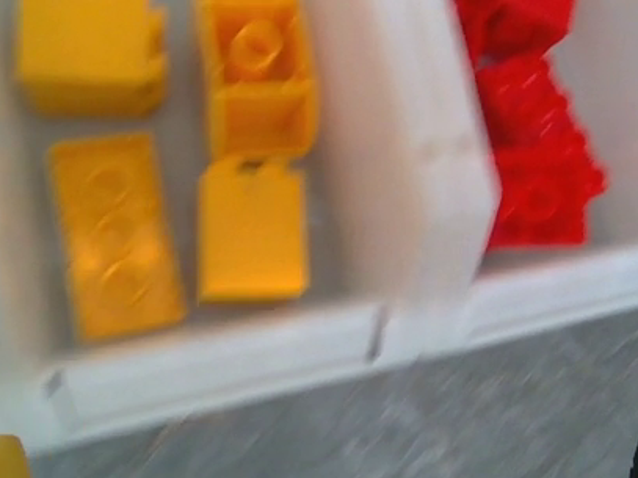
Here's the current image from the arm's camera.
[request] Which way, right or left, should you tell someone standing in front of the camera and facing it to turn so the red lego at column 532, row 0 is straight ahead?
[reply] left
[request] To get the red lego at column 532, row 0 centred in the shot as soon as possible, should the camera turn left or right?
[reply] right
